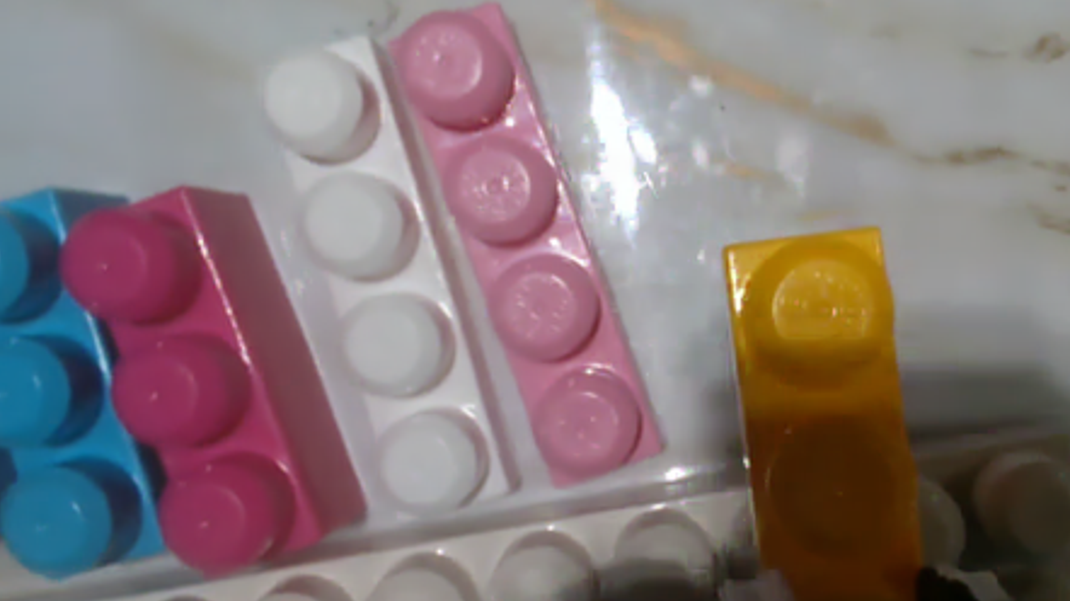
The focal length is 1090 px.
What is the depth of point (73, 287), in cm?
25.2
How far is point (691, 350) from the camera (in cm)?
30.9
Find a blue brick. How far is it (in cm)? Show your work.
Position in the image: (81, 517)
Opposite edges: (16, 198), (65, 576)
Size in the image = sqrt((65 - 16)^2 + (576 - 198)^2) = 381 px
Actual size ≈ 9.2 cm
Distance = focal length * actual size / size in the image = 1090 * 9.2 / 381 = 26.3 cm
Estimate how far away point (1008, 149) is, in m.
0.305
